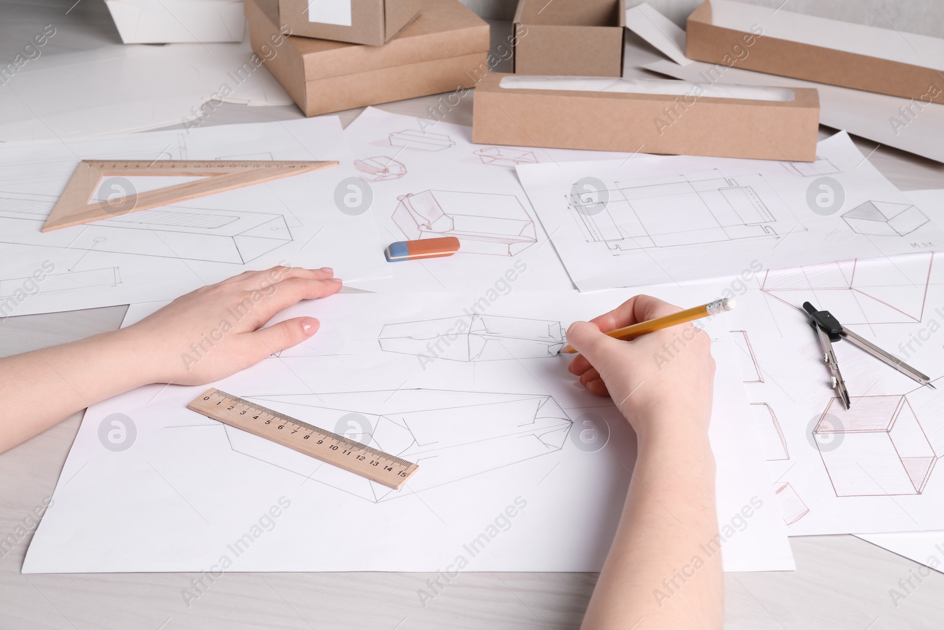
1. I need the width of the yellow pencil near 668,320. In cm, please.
0.6 cm.
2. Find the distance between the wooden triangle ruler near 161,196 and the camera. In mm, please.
826 mm.
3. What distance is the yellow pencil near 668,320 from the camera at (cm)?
61.7 cm.
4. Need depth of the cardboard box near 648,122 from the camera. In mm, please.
889 mm.
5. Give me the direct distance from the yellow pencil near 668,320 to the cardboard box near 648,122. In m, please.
0.325 m.
